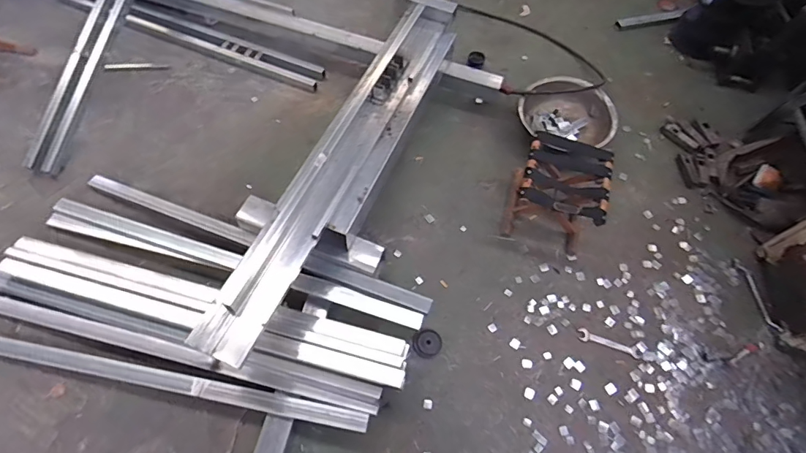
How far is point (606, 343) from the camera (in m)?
1.522
